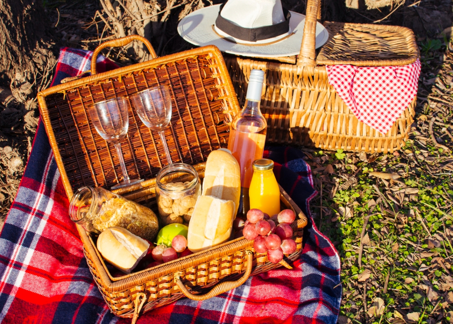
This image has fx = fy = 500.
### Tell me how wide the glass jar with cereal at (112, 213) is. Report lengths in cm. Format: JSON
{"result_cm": 7.2}

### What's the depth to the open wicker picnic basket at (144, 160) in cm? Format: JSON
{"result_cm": 101.8}

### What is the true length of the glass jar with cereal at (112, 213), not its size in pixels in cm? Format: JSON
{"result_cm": 15.8}

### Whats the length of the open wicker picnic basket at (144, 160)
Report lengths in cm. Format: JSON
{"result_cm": 53.6}

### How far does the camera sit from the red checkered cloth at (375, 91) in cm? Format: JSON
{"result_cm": 109.9}

